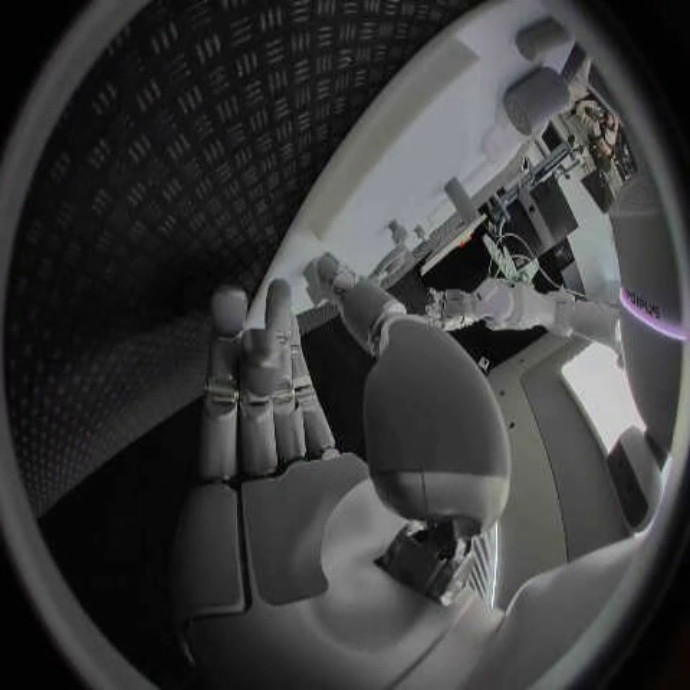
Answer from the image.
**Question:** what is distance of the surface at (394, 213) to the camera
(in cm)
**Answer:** 13.0 centimeters

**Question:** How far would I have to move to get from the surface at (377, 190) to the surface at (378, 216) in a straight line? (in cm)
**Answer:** 3.0 centimeters

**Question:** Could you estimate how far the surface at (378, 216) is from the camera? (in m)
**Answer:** 0.117 meters

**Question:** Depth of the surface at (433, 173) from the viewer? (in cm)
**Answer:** 10.5 centimeters

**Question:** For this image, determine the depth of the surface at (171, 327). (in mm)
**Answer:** 84 millimeters

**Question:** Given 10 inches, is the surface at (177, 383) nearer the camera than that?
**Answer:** Yes

